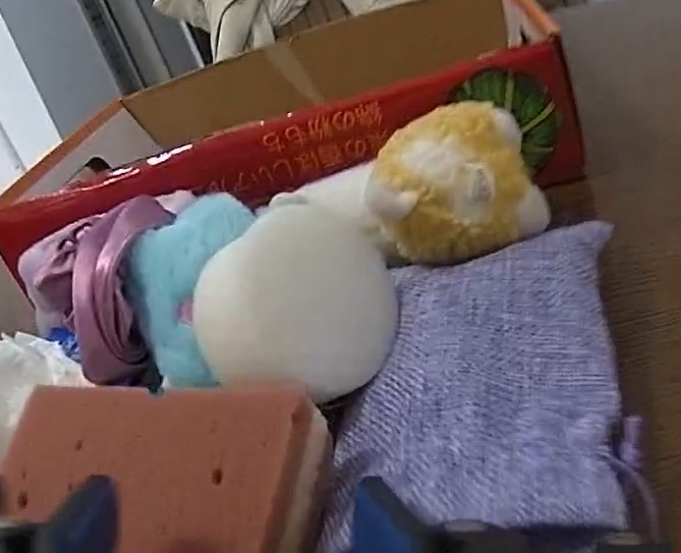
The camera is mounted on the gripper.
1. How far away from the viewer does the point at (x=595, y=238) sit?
about 22.9 cm
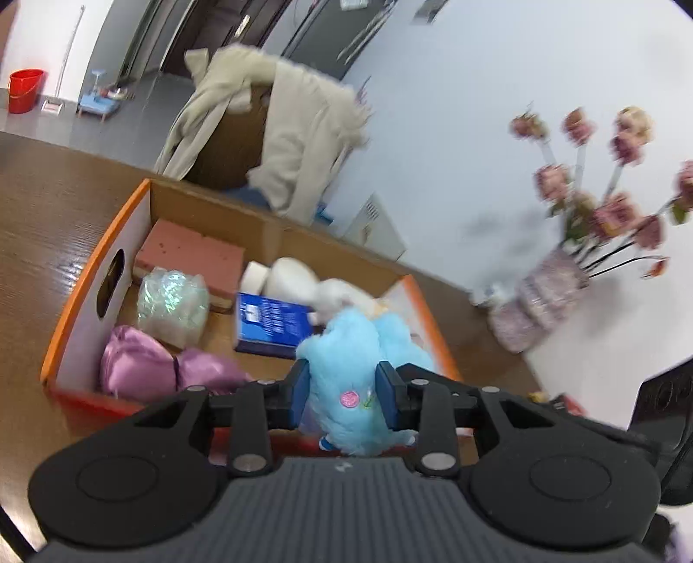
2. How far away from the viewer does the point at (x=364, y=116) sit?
about 86.6 cm
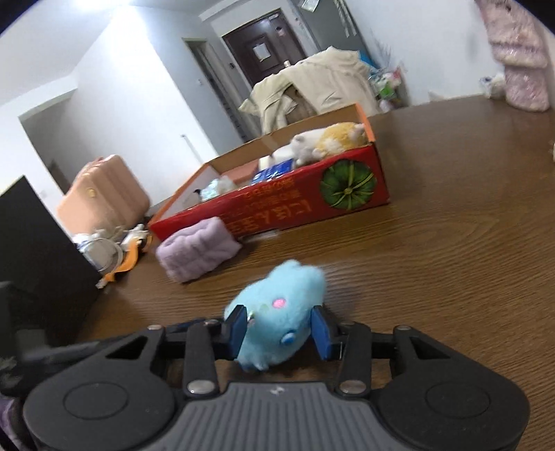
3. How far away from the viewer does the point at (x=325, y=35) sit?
about 197.6 cm
